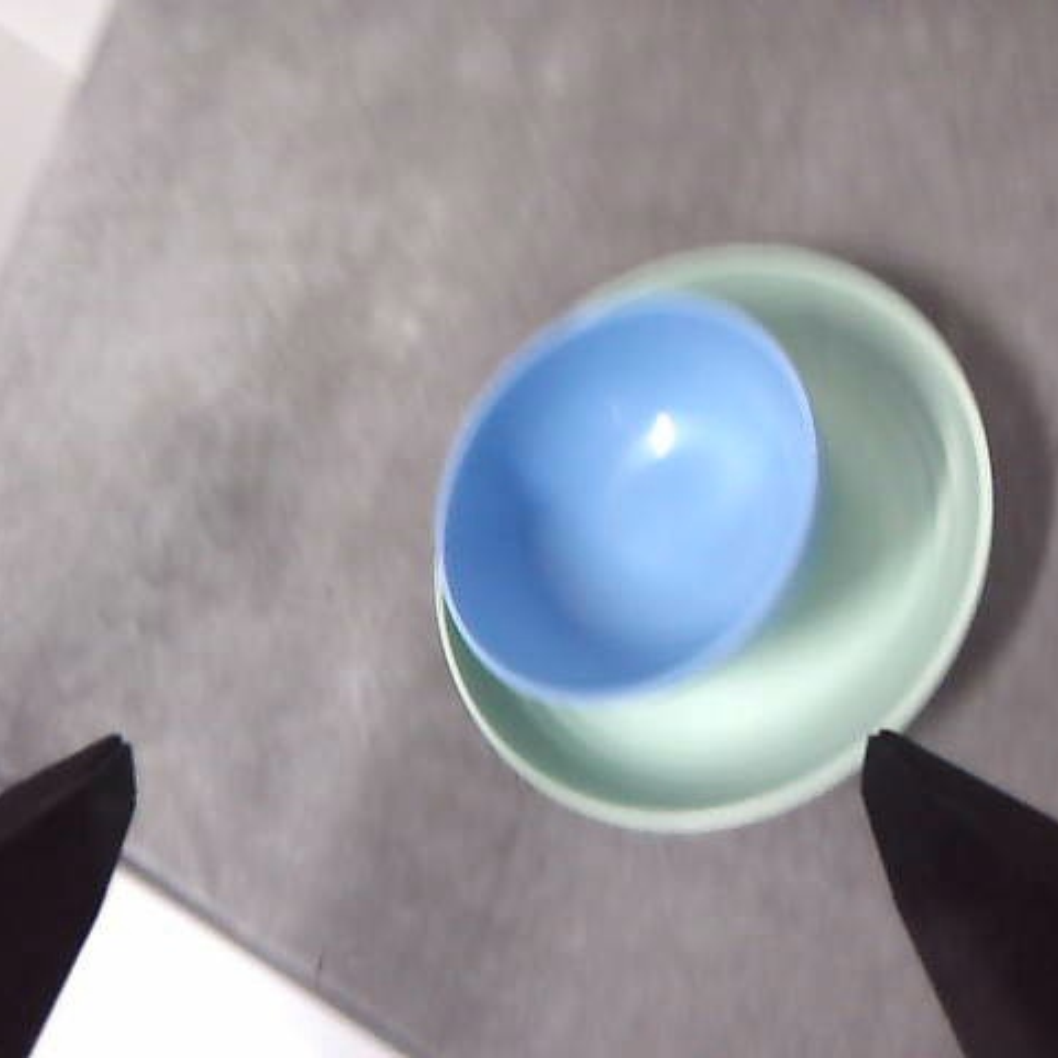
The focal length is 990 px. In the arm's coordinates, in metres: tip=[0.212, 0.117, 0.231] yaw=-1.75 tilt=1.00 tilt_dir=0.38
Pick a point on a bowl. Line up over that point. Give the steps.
Bowl: at (624, 505)
Spot straight below the gripper: (985, 882)
Error right in the picture ~ -0.095 m
Error up in the picture ~ 0.134 m
Picture right, in the arm's axes = (cos(yaw), sin(yaw)) = (cos(-1.75), sin(-1.75)) = (-0.178, -0.984)
Picture up, in the arm's axes = (-sin(yaw), cos(yaw)) = (0.984, -0.178)
Move = error right * picture right + error up * picture up = -0.095 * (-0.178, -0.984) + 0.134 * (0.984, -0.178) = (0.149, 0.070) m
New position = tip + move = (0.212, 0.117) + (0.149, 0.070) = (0.361, 0.187) m
Length of the move = sqrt(0.149**2 + 0.070**2) = 0.165 m
Lined up before moving (within 0.02 m)? 0.165 >= 0.02, so no
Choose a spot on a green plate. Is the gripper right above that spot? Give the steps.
Green plate: at (732, 748)
Spot straight below the gripper: (985, 882)
Error right in the picture ~ -0.068 m
Error up in the picture ~ 0.044 m
Picture right, in the arm's axes = (cos(yaw), sin(yaw)) = (cos(-1.75), sin(-1.75)) = (-0.178, -0.984)
Picture up, in the arm's axes = (-sin(yaw), cos(yaw)) = (0.984, -0.178)
Move = error right * picture right + error up * picture up = -0.068 * (-0.178, -0.984) + 0.044 * (0.984, -0.178) = (0.055, 0.059) m
New position = tip + move = (0.212, 0.117) + (0.055, 0.059) = (0.267, 0.176) m
Length of the move = sqrt(0.055**2 + 0.059**2) = 0.081 m
Lined up (within 0.02 m)? 0.081 >= 0.02, so no
